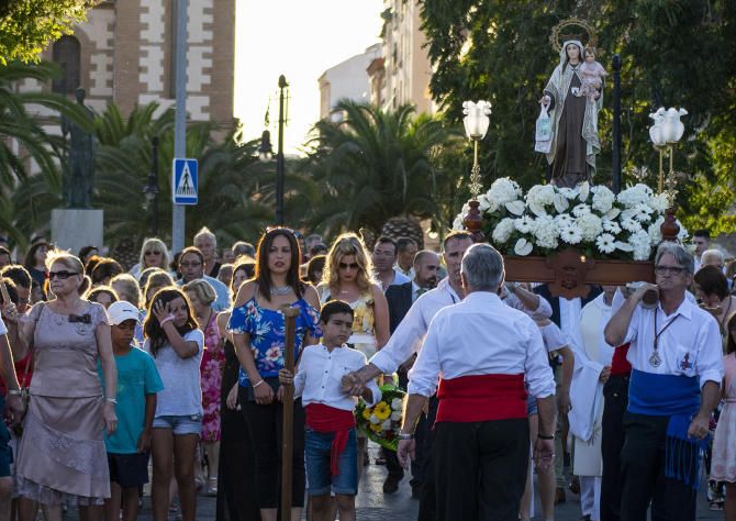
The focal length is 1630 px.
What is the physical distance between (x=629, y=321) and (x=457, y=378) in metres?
1.73

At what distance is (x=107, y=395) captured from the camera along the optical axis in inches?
380

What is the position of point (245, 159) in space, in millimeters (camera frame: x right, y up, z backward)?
(-2702, 2217, -35912)

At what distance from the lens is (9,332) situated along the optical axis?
34.5 ft

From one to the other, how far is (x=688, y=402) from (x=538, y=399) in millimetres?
1292

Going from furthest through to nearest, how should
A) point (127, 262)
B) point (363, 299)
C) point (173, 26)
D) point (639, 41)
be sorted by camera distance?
point (173, 26)
point (127, 262)
point (639, 41)
point (363, 299)

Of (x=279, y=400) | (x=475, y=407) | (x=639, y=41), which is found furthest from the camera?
(x=639, y=41)

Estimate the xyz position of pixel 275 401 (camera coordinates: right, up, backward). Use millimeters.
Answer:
(-579, -881, -10152)

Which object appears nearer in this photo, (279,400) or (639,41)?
(279,400)

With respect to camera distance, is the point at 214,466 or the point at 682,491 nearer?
the point at 682,491

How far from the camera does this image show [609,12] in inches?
1092

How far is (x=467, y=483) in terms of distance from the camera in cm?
856

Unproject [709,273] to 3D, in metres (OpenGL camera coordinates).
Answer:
(2.38, -0.09, -11.41)

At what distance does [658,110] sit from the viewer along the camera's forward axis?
25297 millimetres

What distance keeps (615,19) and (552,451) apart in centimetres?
1872

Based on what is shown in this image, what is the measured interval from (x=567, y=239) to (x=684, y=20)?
15.8m

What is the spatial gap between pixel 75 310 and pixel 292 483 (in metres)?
1.73

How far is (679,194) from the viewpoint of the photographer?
98.6 feet

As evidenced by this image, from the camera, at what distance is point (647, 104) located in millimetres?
27792

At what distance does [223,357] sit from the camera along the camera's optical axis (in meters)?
12.3

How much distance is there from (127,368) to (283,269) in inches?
49.2

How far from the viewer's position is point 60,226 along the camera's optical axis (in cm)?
2223
